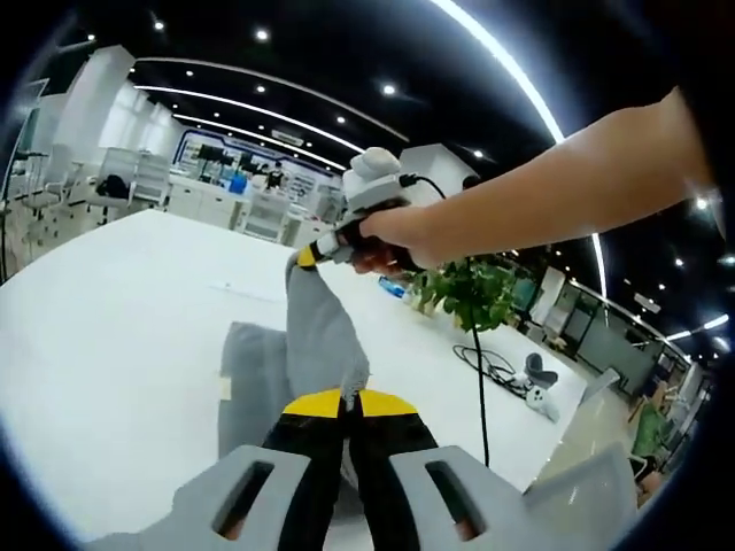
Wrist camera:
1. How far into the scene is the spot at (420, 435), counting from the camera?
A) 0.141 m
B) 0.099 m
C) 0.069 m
C) 0.069 m
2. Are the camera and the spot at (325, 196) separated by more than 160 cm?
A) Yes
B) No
A) Yes
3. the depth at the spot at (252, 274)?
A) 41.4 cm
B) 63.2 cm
B) 63.2 cm
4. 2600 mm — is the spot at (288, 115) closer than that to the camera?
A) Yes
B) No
B) No
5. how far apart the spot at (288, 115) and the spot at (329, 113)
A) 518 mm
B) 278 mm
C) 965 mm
C) 965 mm
